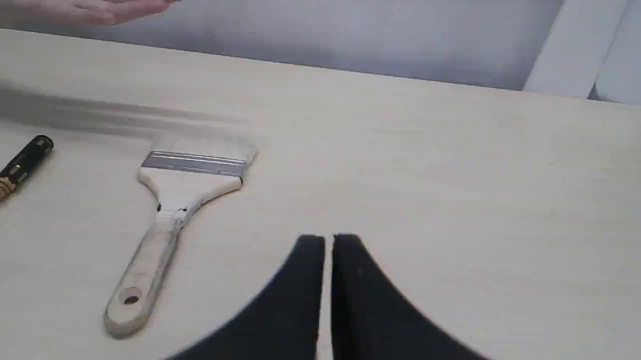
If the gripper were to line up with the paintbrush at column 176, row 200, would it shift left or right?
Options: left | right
left
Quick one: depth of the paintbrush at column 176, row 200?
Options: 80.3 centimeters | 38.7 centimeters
38.7 centimeters
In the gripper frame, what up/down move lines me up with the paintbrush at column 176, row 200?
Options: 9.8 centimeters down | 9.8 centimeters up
9.8 centimeters down
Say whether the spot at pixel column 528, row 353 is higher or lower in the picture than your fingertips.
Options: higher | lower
lower
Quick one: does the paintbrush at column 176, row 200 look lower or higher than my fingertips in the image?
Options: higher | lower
higher
